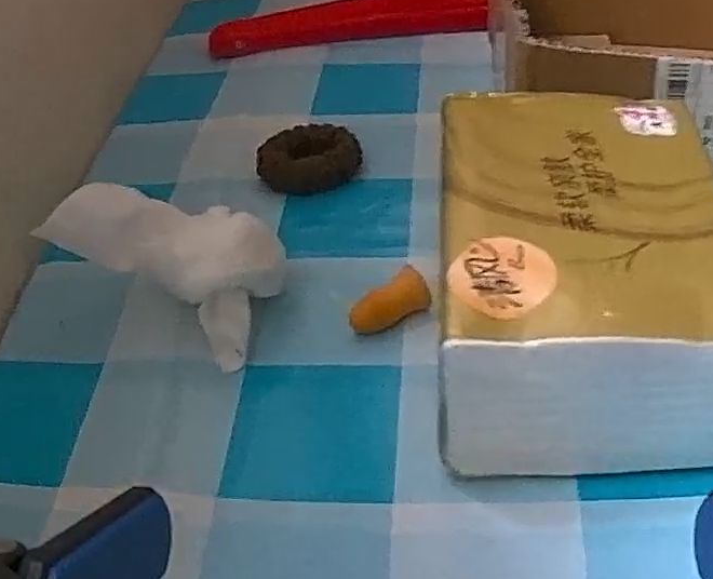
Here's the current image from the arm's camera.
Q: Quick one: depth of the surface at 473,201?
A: About 243 mm.
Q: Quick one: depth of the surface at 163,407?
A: About 274 mm.
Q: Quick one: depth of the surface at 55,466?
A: About 259 mm.
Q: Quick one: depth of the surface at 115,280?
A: About 327 mm.
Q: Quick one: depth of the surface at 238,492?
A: About 246 mm.
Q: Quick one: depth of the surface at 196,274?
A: About 278 mm.
